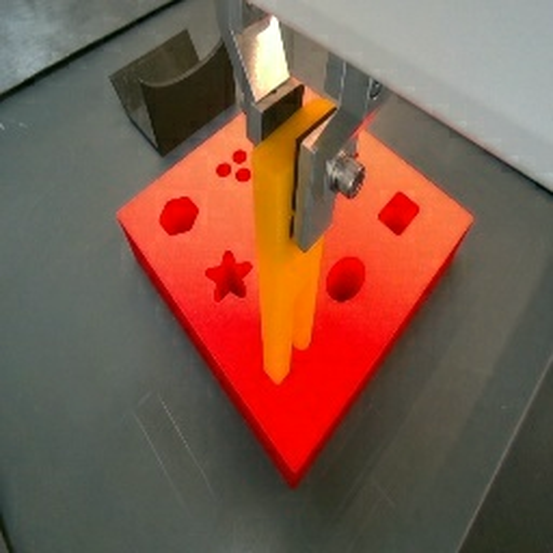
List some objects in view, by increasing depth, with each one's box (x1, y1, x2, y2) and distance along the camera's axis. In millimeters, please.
red shape sorter board: [119, 114, 473, 486]; 332 mm
black curved block: [110, 30, 235, 156]; 375 mm

